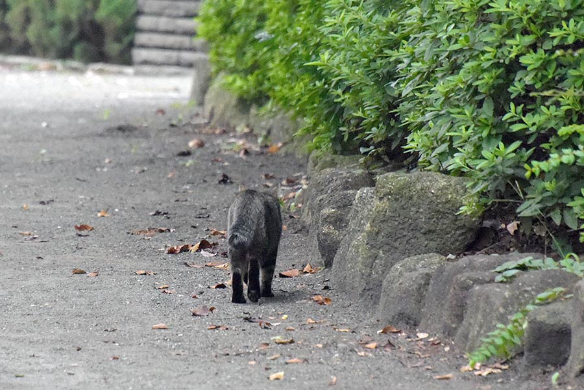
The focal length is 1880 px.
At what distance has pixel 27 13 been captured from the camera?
1832 inches

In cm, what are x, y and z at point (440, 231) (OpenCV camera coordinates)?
(86, 21, 1084)

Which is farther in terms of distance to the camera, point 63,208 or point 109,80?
point 109,80

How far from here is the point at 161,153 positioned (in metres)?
23.6

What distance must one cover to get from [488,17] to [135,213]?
23.9 ft

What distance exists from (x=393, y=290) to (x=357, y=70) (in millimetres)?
3810

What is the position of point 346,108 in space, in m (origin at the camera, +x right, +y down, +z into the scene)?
(0.43, -0.68, 14.87)

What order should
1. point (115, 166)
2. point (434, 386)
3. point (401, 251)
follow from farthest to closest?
point (115, 166) → point (401, 251) → point (434, 386)

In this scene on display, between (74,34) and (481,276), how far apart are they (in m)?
36.3

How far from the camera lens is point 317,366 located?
9.09 metres

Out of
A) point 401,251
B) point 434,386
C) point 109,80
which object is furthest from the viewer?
point 109,80

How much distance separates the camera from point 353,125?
604 inches

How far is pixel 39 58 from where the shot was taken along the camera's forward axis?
46.7 m

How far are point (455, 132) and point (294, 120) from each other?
9021mm

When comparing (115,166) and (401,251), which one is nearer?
(401,251)

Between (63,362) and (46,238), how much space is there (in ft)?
20.4

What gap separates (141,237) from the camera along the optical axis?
15.6 m

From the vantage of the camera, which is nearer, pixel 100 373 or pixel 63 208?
pixel 100 373

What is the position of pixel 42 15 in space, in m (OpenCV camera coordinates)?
(-6.00, -4.32, 45.19)

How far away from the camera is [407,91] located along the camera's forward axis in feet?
38.9

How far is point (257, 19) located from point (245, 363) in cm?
1631

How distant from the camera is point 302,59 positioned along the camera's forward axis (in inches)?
680

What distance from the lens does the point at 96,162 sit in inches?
891
